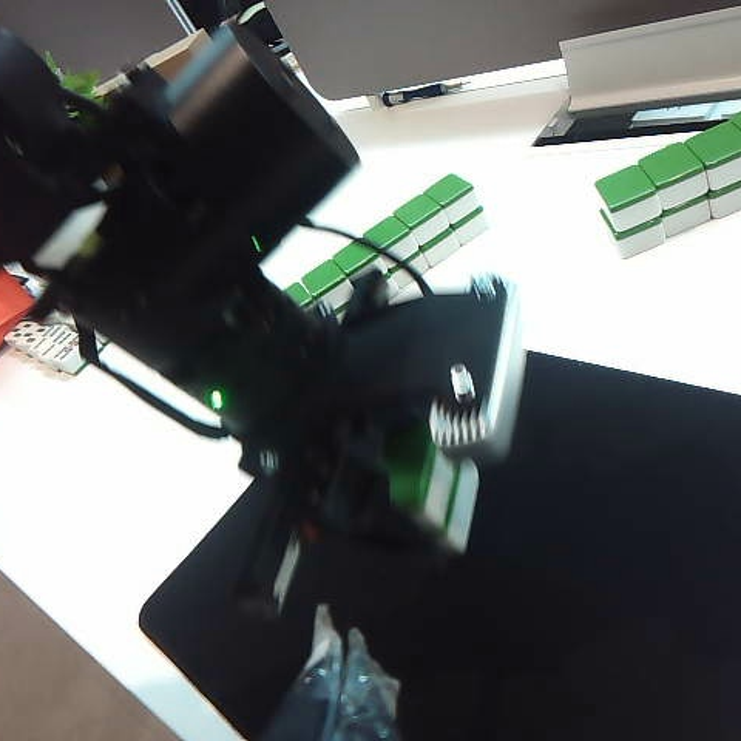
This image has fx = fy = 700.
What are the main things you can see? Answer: Robot arm, green-and-white blocks, black mat, white table
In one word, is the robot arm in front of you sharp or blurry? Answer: Blurry
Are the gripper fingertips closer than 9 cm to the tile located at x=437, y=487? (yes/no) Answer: No
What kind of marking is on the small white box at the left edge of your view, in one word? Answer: Dots
